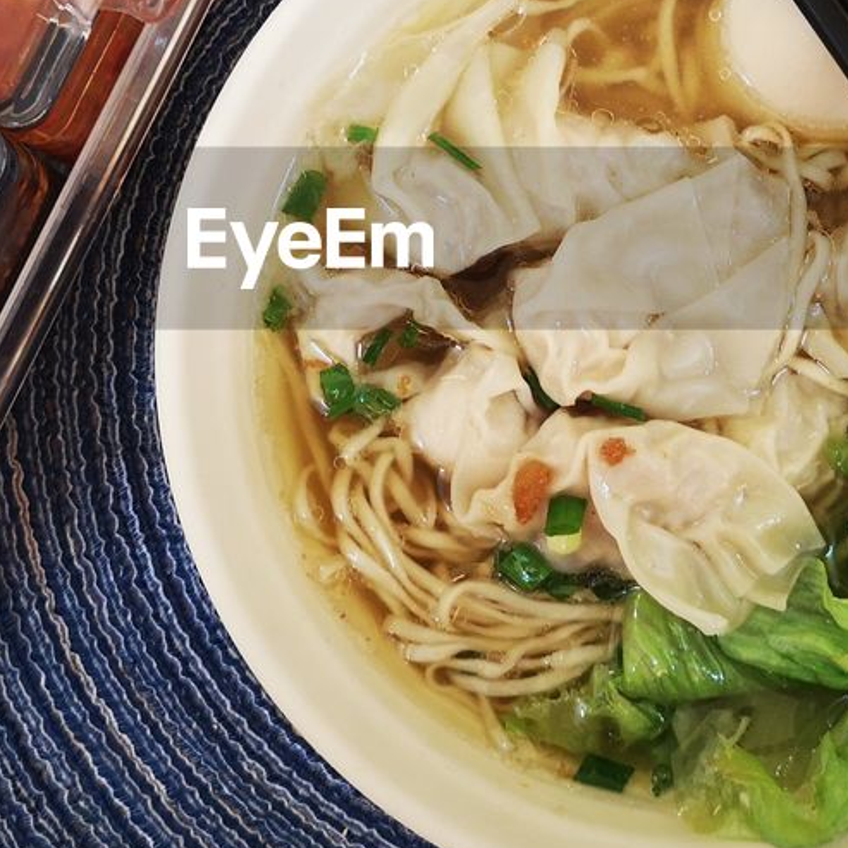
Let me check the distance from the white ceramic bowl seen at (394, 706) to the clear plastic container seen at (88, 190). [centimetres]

11.2

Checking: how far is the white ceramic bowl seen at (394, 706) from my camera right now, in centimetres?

38.8

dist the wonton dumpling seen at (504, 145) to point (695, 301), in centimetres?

4.8

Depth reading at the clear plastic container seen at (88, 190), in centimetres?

39.9

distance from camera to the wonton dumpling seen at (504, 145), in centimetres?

41.1

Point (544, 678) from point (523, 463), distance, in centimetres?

4.1

